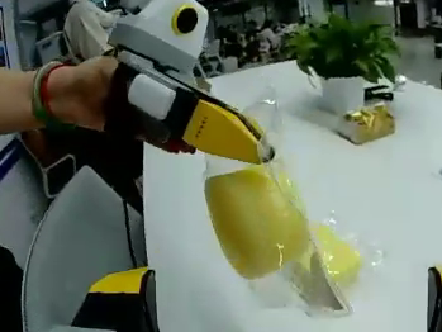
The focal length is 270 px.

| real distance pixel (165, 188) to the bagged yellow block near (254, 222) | 0.523 metres |
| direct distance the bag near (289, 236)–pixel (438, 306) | 0.098 metres |
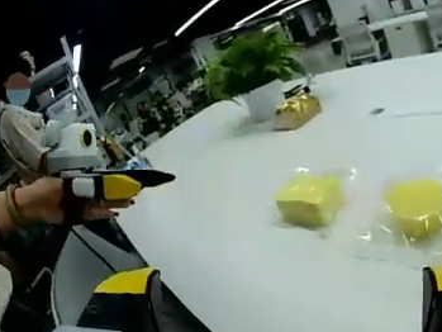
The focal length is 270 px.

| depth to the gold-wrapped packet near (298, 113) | 0.744 metres |
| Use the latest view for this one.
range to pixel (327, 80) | 1.128 metres |
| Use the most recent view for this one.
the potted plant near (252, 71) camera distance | 0.868 metres |
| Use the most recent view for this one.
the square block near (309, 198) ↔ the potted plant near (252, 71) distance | 0.625 metres |
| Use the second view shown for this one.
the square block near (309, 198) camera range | 0.363 metres |
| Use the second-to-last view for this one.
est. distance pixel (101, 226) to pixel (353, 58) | 0.758 metres |
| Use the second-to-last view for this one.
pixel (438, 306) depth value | 0.058 metres |
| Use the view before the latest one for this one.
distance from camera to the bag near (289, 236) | 0.151 metres |
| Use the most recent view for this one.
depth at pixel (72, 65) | 2.073 metres |
